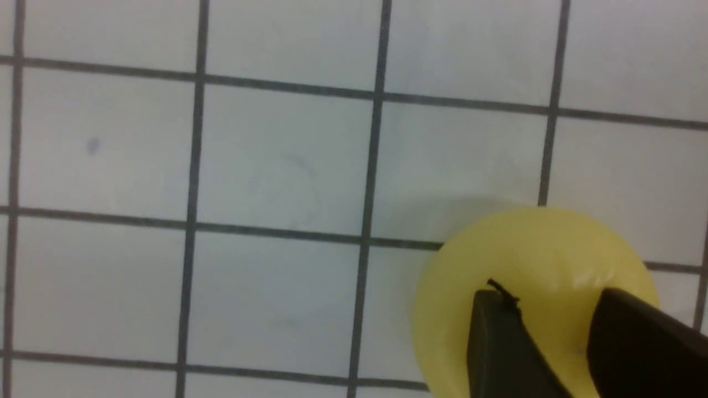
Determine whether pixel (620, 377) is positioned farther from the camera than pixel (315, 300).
nope
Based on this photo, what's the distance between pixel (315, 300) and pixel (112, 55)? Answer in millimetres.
86mm
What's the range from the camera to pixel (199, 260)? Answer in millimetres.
About 138mm.
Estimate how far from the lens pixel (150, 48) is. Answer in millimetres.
The camera is 133mm from pixel (150, 48).
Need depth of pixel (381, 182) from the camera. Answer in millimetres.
Roughly 138mm.
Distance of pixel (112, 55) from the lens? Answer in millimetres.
Close to 133mm.
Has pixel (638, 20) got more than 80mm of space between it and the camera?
yep
